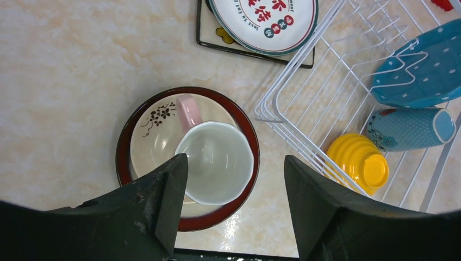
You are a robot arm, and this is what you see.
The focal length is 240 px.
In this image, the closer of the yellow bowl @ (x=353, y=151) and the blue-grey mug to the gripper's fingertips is the yellow bowl.
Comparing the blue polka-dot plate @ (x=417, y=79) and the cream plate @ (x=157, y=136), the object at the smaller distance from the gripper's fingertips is the cream plate.
